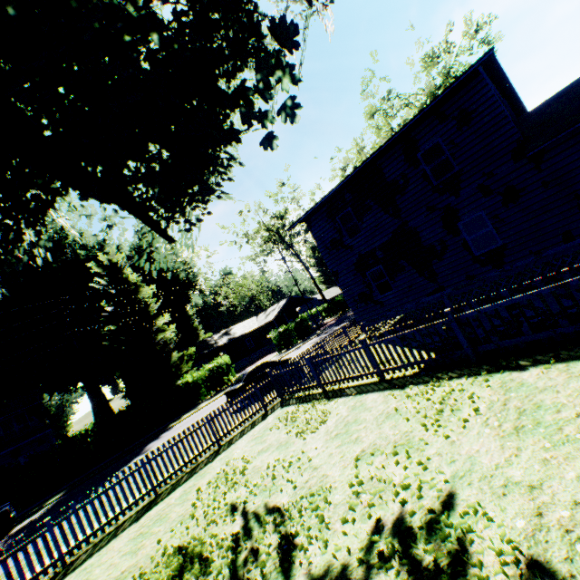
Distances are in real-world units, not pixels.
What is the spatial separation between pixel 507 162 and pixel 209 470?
1510 cm

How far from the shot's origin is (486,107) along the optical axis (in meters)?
10.8

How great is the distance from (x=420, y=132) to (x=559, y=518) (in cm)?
1342

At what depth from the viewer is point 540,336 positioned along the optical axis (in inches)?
256

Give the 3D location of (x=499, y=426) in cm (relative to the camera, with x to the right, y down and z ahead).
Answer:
(348, 226, 480)

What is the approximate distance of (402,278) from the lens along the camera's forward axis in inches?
578

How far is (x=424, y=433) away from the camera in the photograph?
18.4ft

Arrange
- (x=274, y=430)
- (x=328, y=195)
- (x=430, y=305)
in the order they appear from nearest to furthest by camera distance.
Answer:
(x=274, y=430)
(x=328, y=195)
(x=430, y=305)

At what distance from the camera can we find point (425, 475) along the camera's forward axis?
457cm

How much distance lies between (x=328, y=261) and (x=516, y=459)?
14034 millimetres

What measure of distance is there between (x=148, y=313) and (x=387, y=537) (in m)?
30.5

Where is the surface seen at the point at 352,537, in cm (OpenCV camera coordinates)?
(88, 351, 410)

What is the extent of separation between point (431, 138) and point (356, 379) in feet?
34.2

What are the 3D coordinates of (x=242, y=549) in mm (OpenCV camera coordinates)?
(-816, 4456, 4977)

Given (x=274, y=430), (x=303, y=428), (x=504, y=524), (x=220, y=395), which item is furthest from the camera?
(x=220, y=395)

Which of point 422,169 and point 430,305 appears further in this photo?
point 430,305

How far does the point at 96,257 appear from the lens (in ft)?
135

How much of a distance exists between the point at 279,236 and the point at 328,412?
5188 cm

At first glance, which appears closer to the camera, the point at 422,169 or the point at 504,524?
the point at 504,524

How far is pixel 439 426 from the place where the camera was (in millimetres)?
5586

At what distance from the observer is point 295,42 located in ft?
24.8

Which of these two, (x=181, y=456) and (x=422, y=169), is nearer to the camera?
(x=181, y=456)

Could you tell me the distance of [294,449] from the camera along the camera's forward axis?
7727mm
